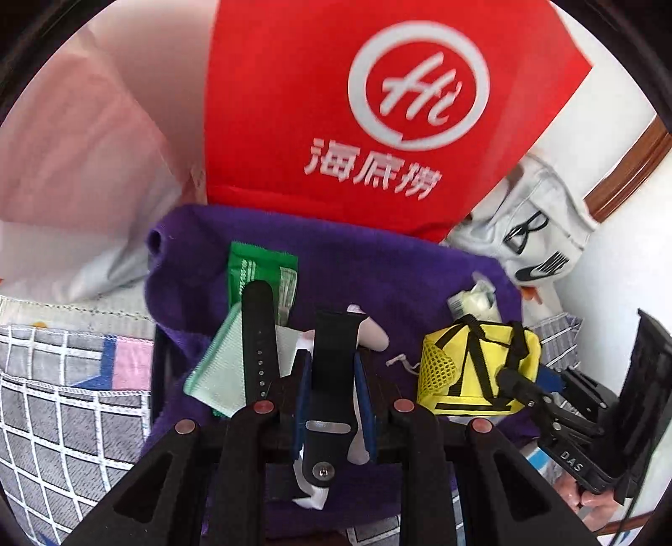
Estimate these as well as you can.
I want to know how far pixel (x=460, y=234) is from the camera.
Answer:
Maybe 11.0 inches.
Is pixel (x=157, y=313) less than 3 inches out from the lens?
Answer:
No.
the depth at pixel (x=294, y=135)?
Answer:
Estimated at 5.0 inches.
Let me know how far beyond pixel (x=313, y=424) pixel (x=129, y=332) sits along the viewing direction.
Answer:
Just about 1.2 inches.
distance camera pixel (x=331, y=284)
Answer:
I'd estimate 8.1 inches.
